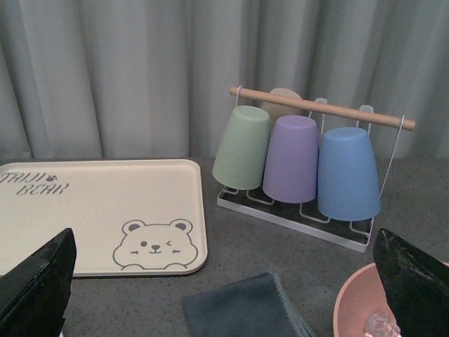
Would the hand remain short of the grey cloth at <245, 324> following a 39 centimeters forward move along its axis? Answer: No.
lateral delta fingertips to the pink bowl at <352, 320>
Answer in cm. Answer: 15.0 centimeters to the right.
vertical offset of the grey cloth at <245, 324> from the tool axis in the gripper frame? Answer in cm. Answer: 28.6 centimeters down.
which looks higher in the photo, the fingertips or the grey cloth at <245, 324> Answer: The fingertips.
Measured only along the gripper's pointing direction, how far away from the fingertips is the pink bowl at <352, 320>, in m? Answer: 0.145 meters.
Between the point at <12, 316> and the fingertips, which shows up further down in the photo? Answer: The point at <12, 316>.
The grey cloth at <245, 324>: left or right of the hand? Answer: Right.
